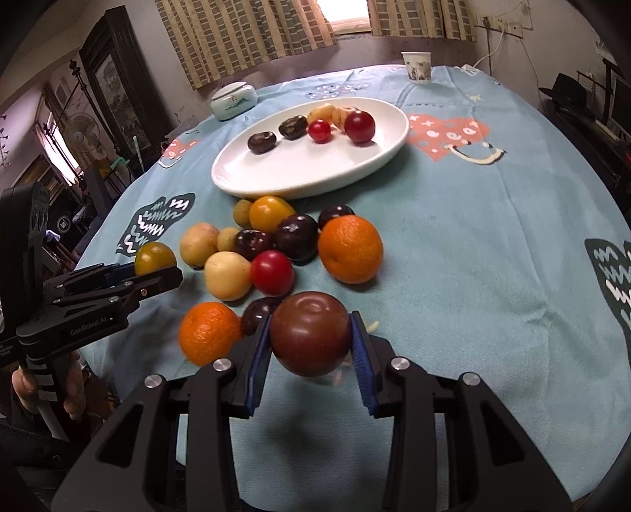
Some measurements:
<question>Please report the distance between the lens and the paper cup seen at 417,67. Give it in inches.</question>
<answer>Looks like 15.1in.</answer>
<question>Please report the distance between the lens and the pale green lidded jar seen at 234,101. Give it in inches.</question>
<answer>Looks like 20.5in.</answer>
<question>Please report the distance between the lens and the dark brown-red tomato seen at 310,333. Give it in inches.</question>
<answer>Looks like 3.7in.</answer>
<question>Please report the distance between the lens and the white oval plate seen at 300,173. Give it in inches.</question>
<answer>Looks like 10.3in.</answer>
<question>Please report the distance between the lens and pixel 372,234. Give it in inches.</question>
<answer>Looks like 5.7in.</answer>
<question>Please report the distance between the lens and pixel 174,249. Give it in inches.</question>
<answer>Looks like 9.8in.</answer>
